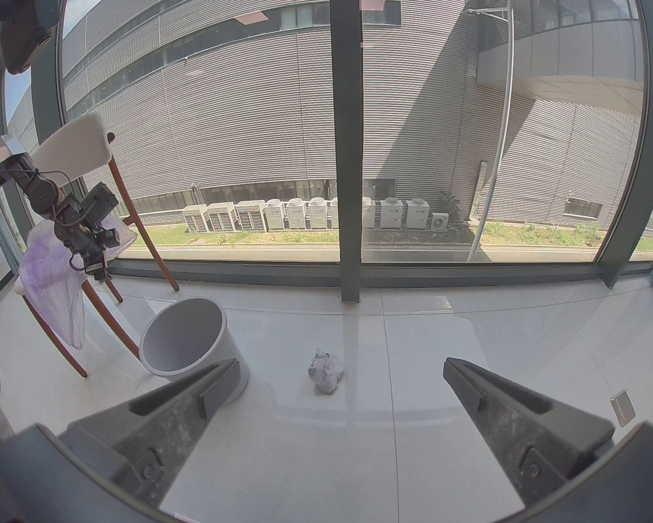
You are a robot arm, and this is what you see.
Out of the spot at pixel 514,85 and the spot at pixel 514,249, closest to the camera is the spot at pixel 514,85.
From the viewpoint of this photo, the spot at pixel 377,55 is 476 mm away.
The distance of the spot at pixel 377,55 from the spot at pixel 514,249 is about 925 mm.
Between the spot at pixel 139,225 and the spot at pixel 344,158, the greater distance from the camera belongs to the spot at pixel 139,225.
